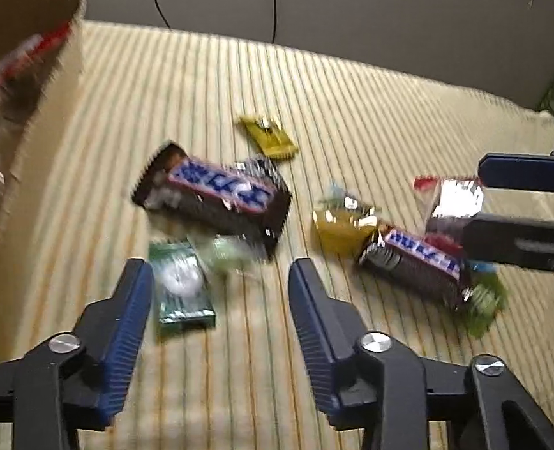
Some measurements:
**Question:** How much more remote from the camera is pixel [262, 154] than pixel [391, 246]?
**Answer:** With pixel [391, 246] set to zero depth, pixel [262, 154] sits at 4.7 centimetres.

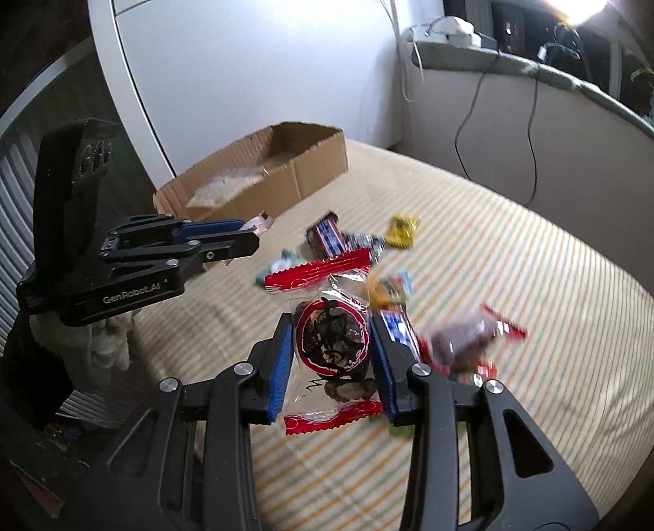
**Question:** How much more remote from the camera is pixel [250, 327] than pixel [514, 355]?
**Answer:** With pixel [514, 355] set to zero depth, pixel [250, 327] sits at 6.0 centimetres.

